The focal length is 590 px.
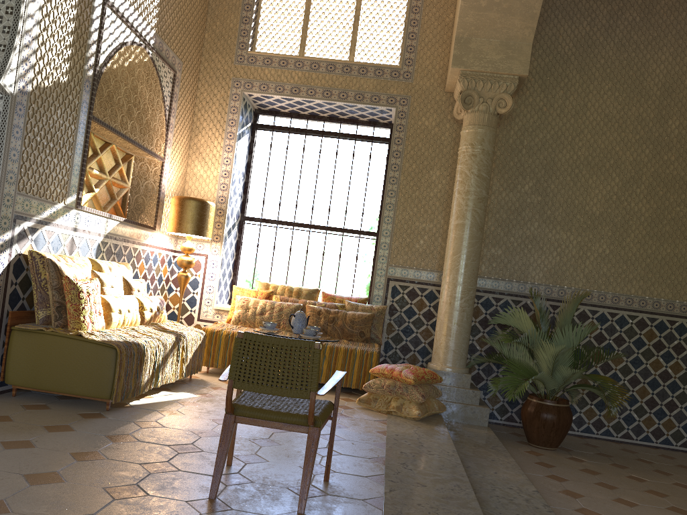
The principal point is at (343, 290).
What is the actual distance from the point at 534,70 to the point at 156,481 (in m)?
9.30

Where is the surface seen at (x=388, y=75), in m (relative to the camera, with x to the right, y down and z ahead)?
(0.80, -3.86, 10.64)

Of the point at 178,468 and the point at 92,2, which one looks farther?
the point at 92,2

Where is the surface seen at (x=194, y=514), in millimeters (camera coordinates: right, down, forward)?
(-980, 1471, 3899)

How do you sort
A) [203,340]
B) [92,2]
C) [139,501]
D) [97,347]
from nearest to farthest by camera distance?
[139,501], [97,347], [92,2], [203,340]

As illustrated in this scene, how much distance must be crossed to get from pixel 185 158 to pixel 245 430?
625 cm

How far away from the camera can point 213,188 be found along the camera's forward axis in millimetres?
10882

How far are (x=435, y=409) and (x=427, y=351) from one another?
83.3 inches

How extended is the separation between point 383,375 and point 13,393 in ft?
15.0

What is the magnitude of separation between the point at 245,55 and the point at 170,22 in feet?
5.70

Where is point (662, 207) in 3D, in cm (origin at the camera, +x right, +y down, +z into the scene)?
(549, -143, 1022)

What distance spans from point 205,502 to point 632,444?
28.1ft

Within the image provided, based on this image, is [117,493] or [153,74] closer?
[117,493]

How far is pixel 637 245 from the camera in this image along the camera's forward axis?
403 inches

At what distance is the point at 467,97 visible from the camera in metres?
9.56

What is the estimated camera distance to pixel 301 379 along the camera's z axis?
4216 millimetres

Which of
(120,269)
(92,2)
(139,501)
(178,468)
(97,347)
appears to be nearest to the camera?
(139,501)

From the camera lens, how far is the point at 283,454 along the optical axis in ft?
18.2

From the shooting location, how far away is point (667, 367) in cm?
1018

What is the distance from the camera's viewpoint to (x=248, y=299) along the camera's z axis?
33.2 ft

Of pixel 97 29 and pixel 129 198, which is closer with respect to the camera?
pixel 97 29

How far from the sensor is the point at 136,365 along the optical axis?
6583 mm

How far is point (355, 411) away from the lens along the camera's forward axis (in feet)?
26.4
